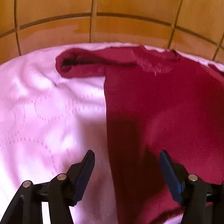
[request] which one is more distant the point at column 111, row 146 or the pink blanket at column 22, row 111
A. the pink blanket at column 22, row 111
B. the point at column 111, row 146
[reply] A
[request] Need the farther of the point at column 223, row 55 and the red sweater at column 168, row 114 from the camera.
A. the red sweater at column 168, row 114
B. the point at column 223, row 55
[reply] B
[request] Is the point at column 168, row 105 set back farther from the camera than the point at column 103, row 135?
A. Yes
B. No
[reply] A
[request] depth check: the point at column 46, row 197 beyond the point at column 219, row 135?
A. Yes
B. No
[reply] B
[request] Length of the straight line joining the point at column 168, row 105 and the pink blanket at column 22, row 111?
A. 9.6 cm
B. 28.7 cm
C. 16.6 cm
[reply] B
[request] How far would I have to move to get from the point at column 111, row 146 to the red sweater at column 168, row 114 in a straight line?
A. 17.3 cm
B. 26.1 cm
C. 7.7 cm
D. 11.5 cm
[reply] D
[request] How far back from the lens is the point at column 36, row 141?
A. 11.7 cm
B. 17.5 cm
[reply] B
